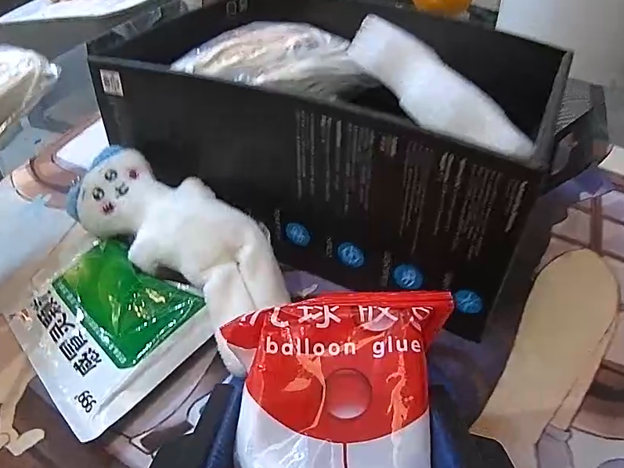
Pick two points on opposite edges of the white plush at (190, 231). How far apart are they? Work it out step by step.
Real size ≈ 3.1 cm
Endpoints: (164, 267), (216, 197)
Size in pixels = sqrt((216 - 164)^2 + (267 - 197)^2) = 87 px
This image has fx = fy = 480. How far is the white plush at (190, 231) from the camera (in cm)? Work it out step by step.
Distance from the camera = focal length * real size / size in pixels = 480 * 3.1 / 87 = 17.1 cm
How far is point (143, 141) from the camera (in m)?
0.18
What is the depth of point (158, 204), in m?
0.17
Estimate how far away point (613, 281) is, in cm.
18.7
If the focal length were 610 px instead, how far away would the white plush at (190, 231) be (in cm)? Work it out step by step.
Distance from the camera = focal length * real size / size in pixels = 610 * 3.1 / 87 = 21.7 cm
